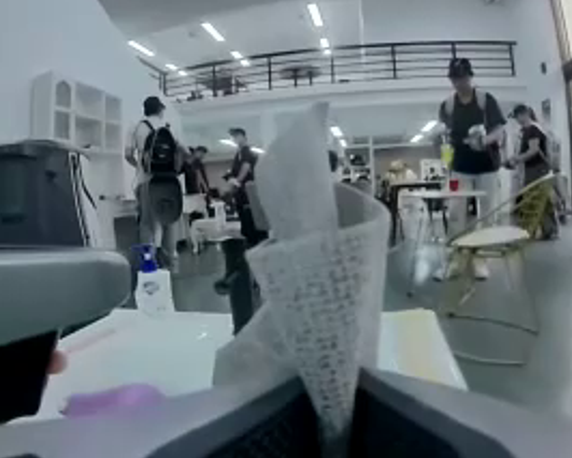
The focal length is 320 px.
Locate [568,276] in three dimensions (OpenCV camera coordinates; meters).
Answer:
(1.951, 0.367, 1.742)

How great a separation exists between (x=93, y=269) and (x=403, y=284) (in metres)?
2.262

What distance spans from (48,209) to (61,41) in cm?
235.5

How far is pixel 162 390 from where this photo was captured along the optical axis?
568 millimetres

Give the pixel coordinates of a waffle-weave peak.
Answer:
[306,256]

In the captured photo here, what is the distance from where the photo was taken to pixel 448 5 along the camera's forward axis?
526.4 cm

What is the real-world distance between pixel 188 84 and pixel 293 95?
2653 mm

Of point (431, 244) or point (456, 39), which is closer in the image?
point (431, 244)

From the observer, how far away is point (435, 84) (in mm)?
5227

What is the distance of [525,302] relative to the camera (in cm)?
150.8

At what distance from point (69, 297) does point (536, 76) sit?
6.830m

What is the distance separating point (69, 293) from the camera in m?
0.114

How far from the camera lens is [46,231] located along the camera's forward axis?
135.5 centimetres

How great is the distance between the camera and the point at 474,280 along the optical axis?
2.000 meters

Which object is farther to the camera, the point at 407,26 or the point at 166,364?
the point at 407,26

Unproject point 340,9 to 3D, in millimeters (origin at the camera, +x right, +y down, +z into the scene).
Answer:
(1026, -4662, 5956)

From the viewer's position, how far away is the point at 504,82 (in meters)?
4.853

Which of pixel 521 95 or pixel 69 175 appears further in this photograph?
pixel 521 95
